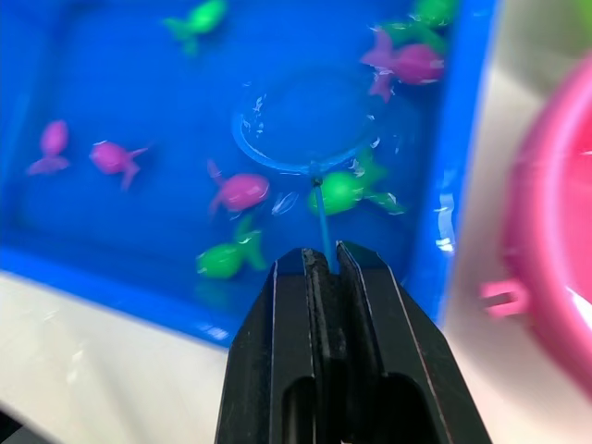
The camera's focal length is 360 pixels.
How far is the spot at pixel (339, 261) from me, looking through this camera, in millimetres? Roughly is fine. 86 millimeters, roughly.
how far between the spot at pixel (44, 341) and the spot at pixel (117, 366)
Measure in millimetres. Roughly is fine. Just about 67 millimeters.
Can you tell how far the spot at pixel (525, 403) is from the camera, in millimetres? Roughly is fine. Depth: 150 millimeters.
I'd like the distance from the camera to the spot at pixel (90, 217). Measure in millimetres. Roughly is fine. The spot at pixel (90, 217) sits about 217 millimeters away.
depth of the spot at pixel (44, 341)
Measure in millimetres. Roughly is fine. Roughly 238 millimeters from the viewpoint.
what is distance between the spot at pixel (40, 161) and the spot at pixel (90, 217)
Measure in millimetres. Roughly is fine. The distance is about 62 millimeters.
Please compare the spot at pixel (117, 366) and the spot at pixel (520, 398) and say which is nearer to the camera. the spot at pixel (520, 398)
